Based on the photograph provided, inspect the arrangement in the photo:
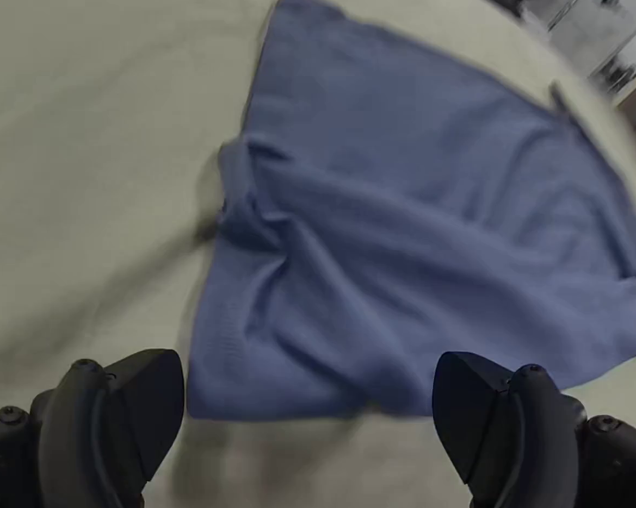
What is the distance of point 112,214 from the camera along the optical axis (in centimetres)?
11.3

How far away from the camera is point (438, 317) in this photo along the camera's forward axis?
15.2cm

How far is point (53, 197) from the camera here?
0.104m

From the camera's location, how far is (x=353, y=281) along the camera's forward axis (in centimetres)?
14.5

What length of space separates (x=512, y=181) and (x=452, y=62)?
14.9 cm

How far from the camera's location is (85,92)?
0.407 ft

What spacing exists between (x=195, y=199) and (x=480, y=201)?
0.580ft

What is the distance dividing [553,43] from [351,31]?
3.556 meters

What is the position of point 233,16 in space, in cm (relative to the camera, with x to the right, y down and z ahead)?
(-6.5, -18.1, 18.4)

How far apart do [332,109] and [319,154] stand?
1.53 inches

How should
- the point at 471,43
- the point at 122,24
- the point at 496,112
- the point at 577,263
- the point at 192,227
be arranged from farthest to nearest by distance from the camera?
the point at 471,43, the point at 496,112, the point at 577,263, the point at 122,24, the point at 192,227

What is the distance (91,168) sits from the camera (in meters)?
0.115

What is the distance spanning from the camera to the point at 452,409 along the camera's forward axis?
88 mm

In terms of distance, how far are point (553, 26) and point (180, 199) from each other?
12.789ft

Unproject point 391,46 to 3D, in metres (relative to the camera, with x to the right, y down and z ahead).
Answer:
(0.068, -0.184, 0.230)

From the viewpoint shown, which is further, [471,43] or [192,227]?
[471,43]

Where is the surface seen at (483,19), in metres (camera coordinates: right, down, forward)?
(0.336, -0.451, 0.432)

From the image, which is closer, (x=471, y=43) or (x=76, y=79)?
(x=76, y=79)

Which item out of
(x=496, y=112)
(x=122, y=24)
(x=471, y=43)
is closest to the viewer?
(x=122, y=24)

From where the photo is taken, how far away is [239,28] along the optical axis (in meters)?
0.179

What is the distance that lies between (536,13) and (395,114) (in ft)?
13.440

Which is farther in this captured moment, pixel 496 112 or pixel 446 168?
pixel 496 112

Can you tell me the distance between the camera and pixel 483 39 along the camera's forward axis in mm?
360
